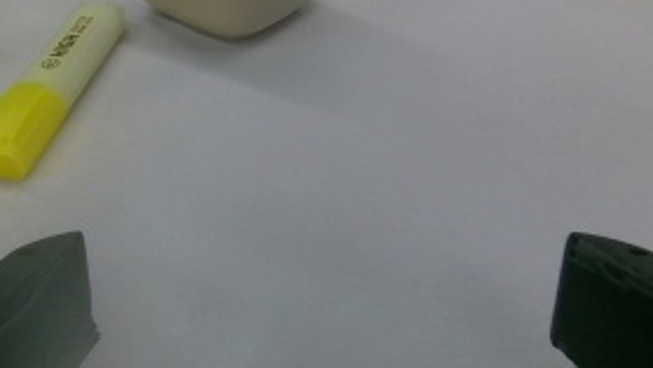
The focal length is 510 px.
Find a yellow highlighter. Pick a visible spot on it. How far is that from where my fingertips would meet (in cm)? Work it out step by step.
Where the fingertips would meet: at (315, 247), depth ~ 11.2 cm
Yellow highlighter: at (1, 148), depth ~ 17.3 cm
Forward = object depth - fingertip depth = 17.3 - 11.2 = 6.1 cm
Right of the fingertips ~ -10.3 cm
Down from the fingertips ~ -3.0 cm
Total distance = sqrt(forward**2 + right**2 + down**2) = sqrt(6.1**2 + (-10.3)**2 + (-3.0)**2) = 12.3 cm
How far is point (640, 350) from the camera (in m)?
0.074
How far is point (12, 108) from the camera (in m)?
0.186
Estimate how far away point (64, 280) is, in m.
0.079
